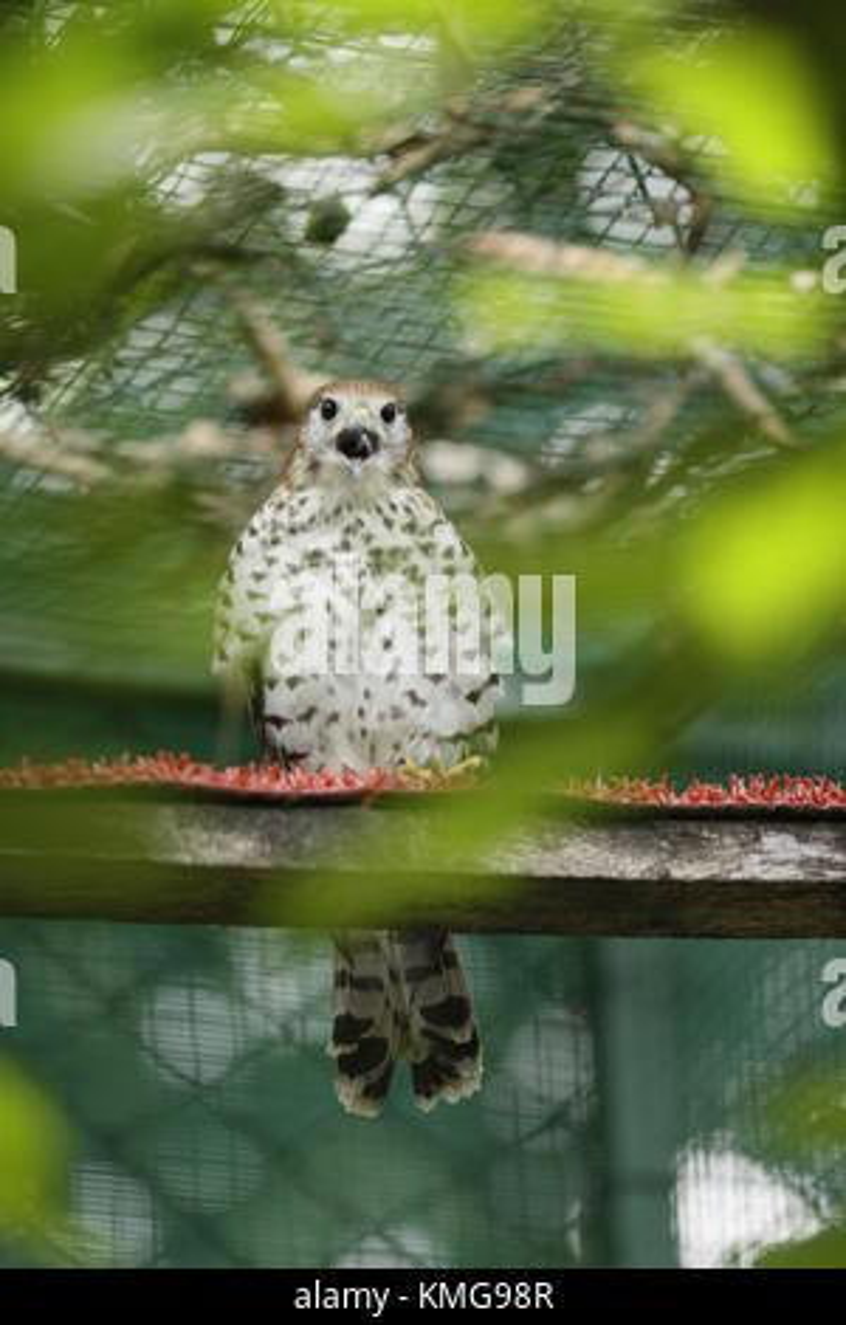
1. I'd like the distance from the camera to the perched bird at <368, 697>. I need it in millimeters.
1167
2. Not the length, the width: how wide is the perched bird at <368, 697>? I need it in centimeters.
8.4
